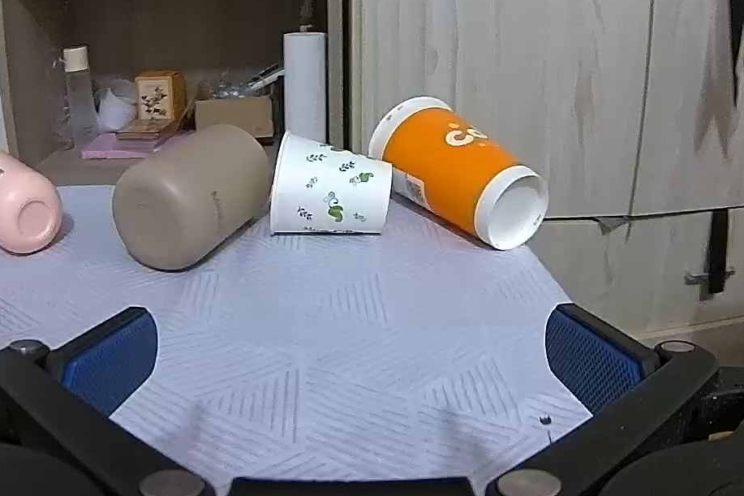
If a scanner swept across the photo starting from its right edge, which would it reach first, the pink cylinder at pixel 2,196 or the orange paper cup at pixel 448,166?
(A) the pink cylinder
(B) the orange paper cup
B
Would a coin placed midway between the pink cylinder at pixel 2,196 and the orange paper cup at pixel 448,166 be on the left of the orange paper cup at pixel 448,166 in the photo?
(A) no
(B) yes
B
